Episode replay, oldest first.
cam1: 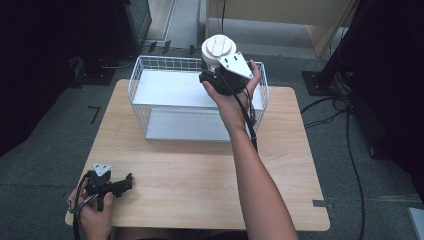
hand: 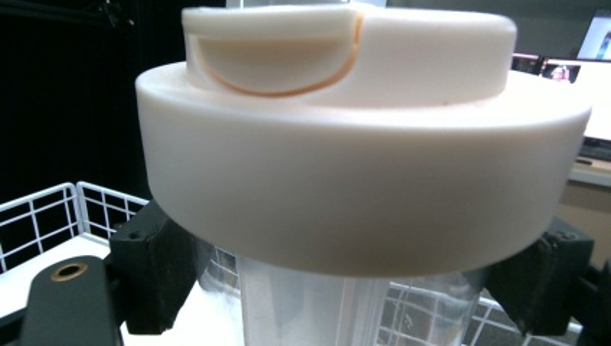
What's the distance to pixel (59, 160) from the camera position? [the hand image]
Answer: 106.0cm
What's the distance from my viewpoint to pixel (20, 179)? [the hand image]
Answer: 96.0cm
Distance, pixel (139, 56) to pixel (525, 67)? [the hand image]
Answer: 176.9cm
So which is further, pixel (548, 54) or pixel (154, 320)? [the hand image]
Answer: pixel (548, 54)
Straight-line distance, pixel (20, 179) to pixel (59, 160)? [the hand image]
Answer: 12.4cm
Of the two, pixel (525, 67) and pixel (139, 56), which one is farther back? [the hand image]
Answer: pixel (525, 67)
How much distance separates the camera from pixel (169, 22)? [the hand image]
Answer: 116.6cm
